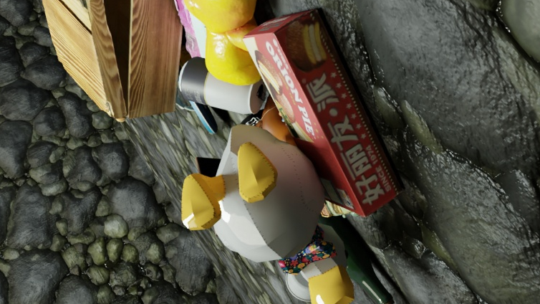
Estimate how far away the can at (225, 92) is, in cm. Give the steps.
Edges: (179, 73), (262, 105)
Physical size ~ 12.6 cm
Size in pixels = sqrt((262 - 179)**2 + (105 - 73)**2) = 89 px
Focal length ~ 660 px
Distance from the camera = focal length * physical size / size in pixels = 660 * 12.6 / 89 = 93.4 cm
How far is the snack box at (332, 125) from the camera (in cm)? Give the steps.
Edges: (277, 17), (374, 213)
Physical size ~ 25.4 cm
Size in pixels = sqrt((374 - 277)**2 + (213 - 17)**2) = 219 px
Distance from the camera = focal length * physical size / size in pixels = 660 * 25.4 / 219 = 76.5 cm
